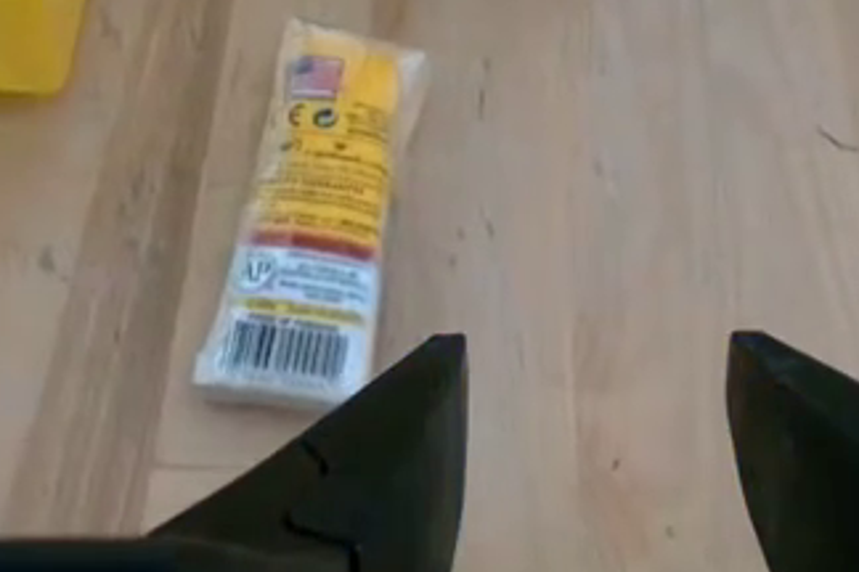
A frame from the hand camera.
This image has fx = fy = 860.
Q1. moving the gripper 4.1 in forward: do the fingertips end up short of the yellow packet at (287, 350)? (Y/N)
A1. N.

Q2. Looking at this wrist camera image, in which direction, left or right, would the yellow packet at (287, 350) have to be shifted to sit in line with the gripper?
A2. right

